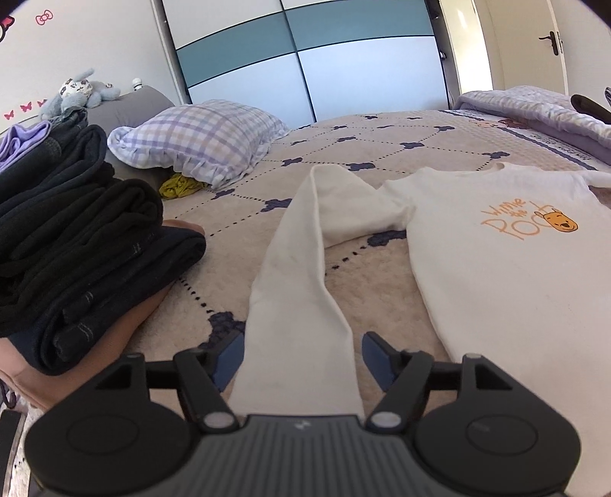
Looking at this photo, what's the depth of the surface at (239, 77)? About 144.8 cm.
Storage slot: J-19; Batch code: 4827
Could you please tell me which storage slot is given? J-19
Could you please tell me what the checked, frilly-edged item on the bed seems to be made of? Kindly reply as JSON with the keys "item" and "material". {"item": "checked, frilly-edged item", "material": "fabric"}
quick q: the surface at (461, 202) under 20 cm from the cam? No.
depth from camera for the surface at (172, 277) About 30.4 cm.
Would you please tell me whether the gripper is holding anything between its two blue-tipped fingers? No, the gripper's fingers are open and not holding anything.
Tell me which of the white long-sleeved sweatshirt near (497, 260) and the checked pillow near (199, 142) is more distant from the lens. The checked pillow.
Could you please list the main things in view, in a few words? Bed, pillow, folded clothes, white top, wardrobe, door, gripper
